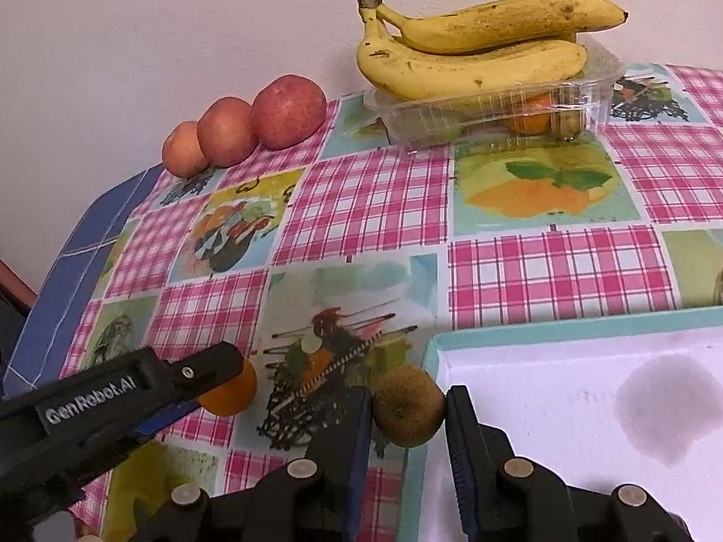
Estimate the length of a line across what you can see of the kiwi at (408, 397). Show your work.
True span ≈ 2.8 cm
Edges: (408, 363), (408, 448)
Span in the image = 448 - 363 = 85 px
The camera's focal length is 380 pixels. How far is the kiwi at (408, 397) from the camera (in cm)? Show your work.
Distance = focal length · true span / span in the image = 380 · 2.8 / 85 = 12.5 cm
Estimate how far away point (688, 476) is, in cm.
11.7
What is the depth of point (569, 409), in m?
0.152
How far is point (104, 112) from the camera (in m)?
0.404
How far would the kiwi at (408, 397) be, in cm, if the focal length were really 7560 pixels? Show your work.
Distance = focal length · true span / span in the image = 7560 · 2.8 / 85 = 249.0 cm
